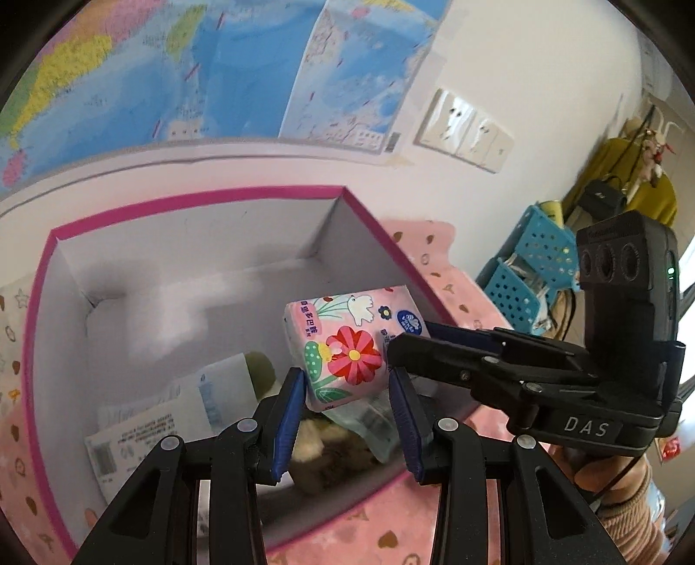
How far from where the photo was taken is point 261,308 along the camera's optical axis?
0.865 feet

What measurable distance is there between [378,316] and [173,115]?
223mm

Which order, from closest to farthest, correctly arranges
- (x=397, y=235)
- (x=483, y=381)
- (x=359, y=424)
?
(x=483, y=381) < (x=359, y=424) < (x=397, y=235)

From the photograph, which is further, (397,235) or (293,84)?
(397,235)

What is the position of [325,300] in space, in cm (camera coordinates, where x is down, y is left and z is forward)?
(-0.3, 1.2, 13.6)

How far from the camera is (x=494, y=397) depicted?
3.48 inches

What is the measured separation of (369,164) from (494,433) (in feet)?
1.180

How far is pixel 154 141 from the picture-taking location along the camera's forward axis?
14.6 centimetres

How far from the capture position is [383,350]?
0.131 meters

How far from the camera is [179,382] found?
0.131 meters

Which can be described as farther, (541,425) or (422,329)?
(422,329)

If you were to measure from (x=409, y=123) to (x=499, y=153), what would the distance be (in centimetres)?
23.5

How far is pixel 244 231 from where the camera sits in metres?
0.241

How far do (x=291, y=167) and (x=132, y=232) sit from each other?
0.170 meters

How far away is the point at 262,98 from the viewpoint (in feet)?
0.558

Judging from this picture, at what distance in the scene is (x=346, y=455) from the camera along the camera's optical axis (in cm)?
15.7

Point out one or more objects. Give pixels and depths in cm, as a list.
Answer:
- open pink box (197, 199): 18.4 cm
- pink flowered tissue pack (347, 347): 12.5 cm
- greenish wrapper (369, 421): 16.6 cm
- white packet (147, 426): 10.6 cm

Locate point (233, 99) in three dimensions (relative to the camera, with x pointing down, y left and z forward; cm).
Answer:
(-17.1, 9.6, 15.7)
